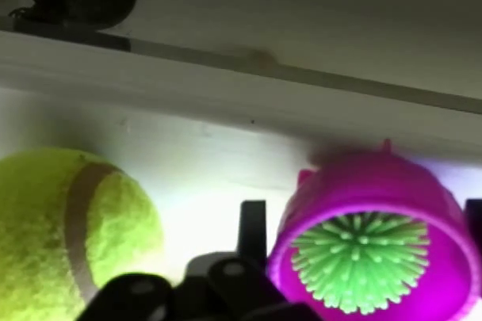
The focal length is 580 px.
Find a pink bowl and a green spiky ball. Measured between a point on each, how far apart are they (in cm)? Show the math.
Pink bowl: at (370, 181), depth ≈ 15.3 cm
Green spiky ball: at (359, 263), depth ≈ 16.4 cm
Offset across the image ≈ 2.4 cm
Depth offset = 16.4 − 15.3 = 1.1 cm
Total distance = √(offset across the image² + depth offset²) = √(2.4² + 1.1²) = 2.6 cm
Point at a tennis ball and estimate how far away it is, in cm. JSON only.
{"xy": [49, 219], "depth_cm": 14.4}
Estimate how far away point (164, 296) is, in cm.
11.4
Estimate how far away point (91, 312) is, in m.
0.108
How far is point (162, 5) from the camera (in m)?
0.474
